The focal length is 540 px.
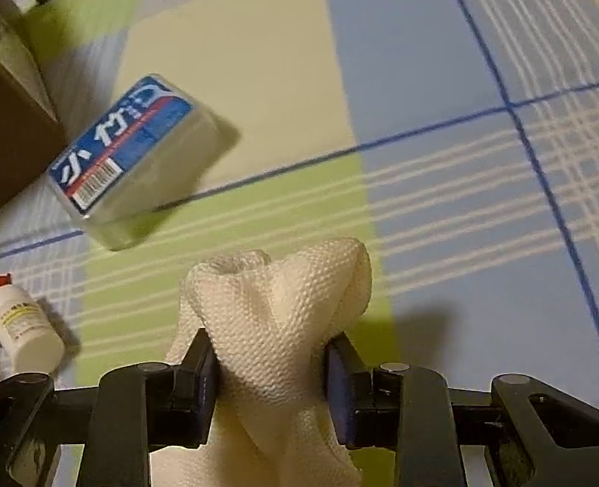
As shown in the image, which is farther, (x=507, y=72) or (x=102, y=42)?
(x=102, y=42)

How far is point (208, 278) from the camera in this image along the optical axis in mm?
134

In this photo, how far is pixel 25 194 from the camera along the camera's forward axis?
32.0cm

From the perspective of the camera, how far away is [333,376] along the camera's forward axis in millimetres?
117

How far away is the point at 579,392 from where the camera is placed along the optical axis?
0.573 feet

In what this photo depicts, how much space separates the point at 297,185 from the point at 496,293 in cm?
10.5

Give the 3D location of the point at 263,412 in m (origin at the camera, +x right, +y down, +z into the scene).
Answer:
(-0.008, 0.039, 0.124)

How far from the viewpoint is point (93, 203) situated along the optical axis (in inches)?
9.90

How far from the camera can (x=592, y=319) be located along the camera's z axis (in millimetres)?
185

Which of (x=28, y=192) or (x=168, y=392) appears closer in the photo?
(x=168, y=392)

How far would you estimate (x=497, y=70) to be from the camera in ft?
0.833

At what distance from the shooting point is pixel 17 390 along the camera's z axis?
84mm

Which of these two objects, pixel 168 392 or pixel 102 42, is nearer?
pixel 168 392

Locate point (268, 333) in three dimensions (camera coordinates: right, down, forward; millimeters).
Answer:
(-7, 21, 125)

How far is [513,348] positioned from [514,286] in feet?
0.083

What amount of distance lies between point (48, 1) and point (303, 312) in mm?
471

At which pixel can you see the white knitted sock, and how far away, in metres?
(275,328), 0.126 metres

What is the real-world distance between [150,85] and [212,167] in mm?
57
